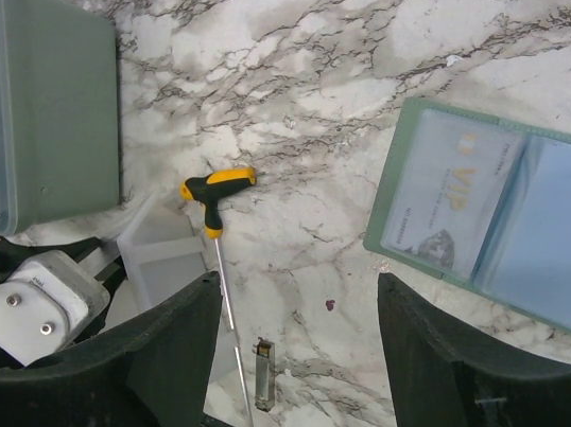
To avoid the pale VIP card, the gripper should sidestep left.
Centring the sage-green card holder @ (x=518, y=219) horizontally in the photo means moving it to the left.
